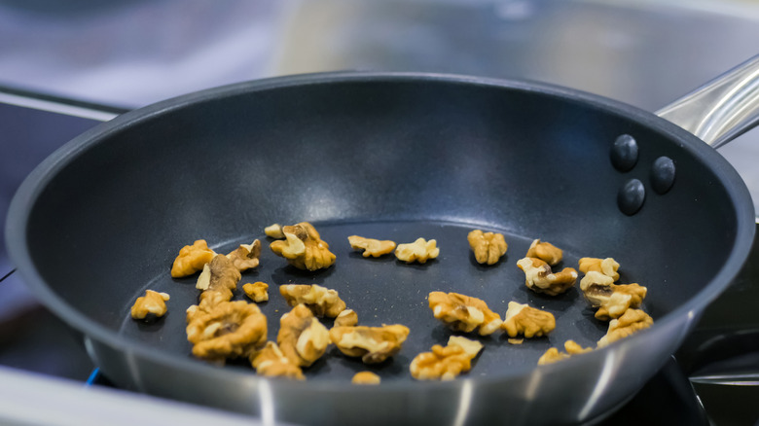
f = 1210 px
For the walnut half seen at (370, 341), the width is 0.5 inches.
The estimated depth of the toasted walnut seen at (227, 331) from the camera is 17.1 inches.
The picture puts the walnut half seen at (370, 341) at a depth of 17.2 inches.
